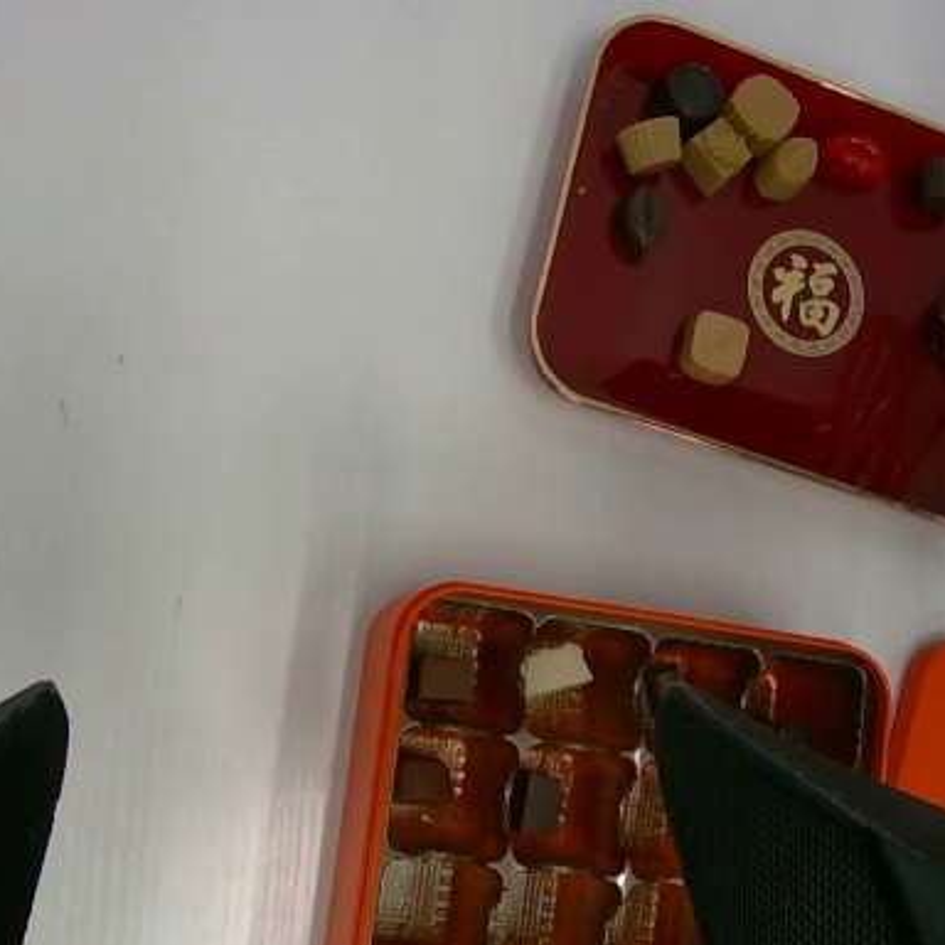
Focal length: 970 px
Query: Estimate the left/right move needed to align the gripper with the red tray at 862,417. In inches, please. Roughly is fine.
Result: 8 inches right
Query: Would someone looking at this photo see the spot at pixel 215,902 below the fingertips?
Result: yes
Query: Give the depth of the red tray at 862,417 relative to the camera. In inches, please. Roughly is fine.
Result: about 16 inches
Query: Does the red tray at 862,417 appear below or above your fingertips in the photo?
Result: above
